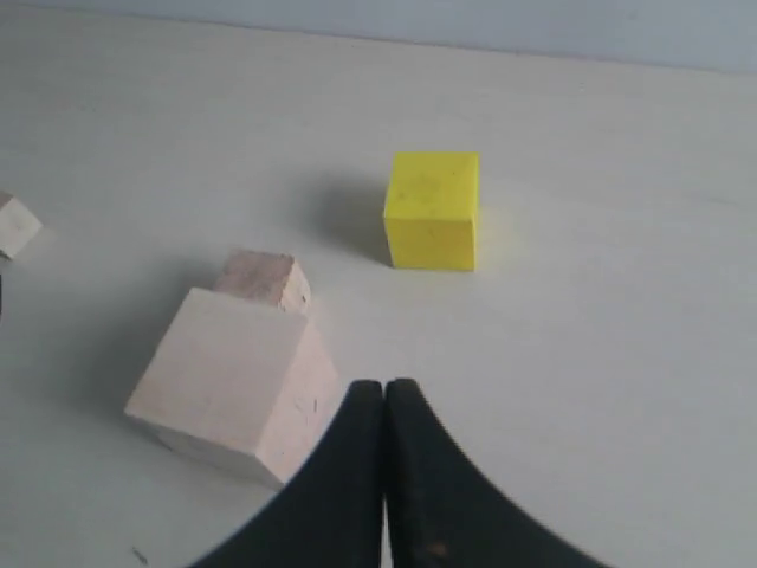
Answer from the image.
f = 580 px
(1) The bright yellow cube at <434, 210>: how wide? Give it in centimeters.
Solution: Approximately 6.3 cm.
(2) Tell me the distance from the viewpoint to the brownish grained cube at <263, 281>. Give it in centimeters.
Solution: Depth: 38.9 cm.
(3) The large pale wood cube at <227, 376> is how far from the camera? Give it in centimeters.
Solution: About 31.8 cm from the camera.
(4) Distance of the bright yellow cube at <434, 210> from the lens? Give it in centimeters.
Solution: The camera is 38.7 cm from the bright yellow cube at <434, 210>.
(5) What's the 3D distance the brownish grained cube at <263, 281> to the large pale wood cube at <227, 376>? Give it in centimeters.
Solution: approx 8.7 cm
